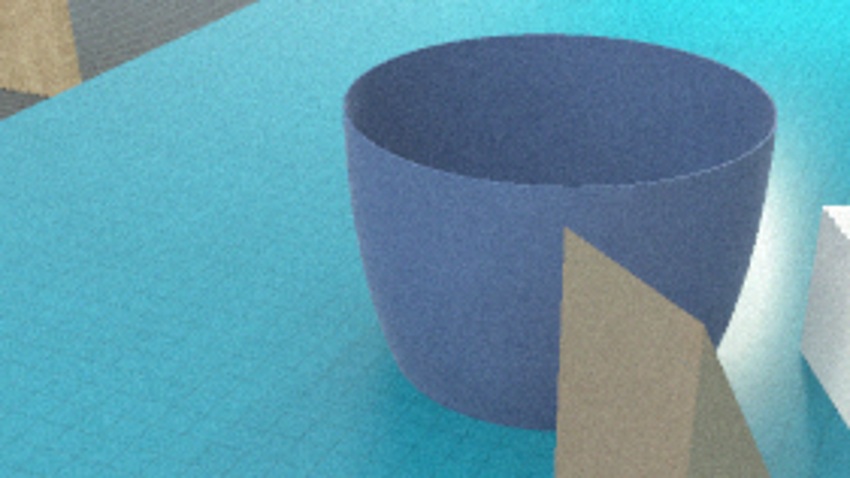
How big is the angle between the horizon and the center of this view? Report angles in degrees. 27
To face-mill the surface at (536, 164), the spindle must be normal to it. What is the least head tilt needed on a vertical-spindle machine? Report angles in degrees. 82
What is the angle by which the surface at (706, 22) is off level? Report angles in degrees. 0
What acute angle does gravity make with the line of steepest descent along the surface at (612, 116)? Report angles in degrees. 3
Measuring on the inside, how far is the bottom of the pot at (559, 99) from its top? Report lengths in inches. 4.3
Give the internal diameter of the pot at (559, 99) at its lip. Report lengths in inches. 6.8
